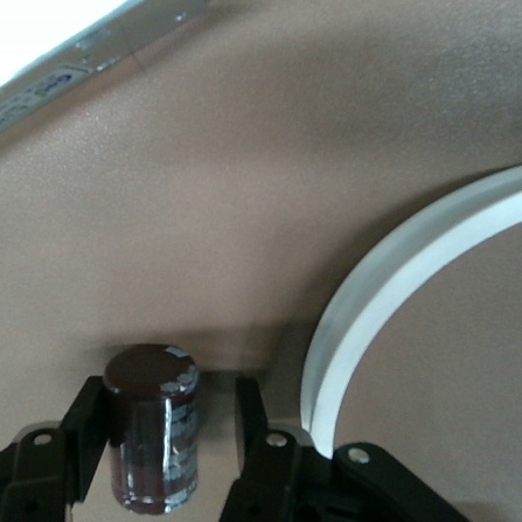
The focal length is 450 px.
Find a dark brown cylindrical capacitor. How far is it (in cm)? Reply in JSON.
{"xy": [150, 378], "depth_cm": 14.1}
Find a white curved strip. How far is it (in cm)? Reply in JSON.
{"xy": [505, 200], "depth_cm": 10.9}
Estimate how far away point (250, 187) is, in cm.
13.9
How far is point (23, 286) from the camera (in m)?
0.157
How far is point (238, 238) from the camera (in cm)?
14.4
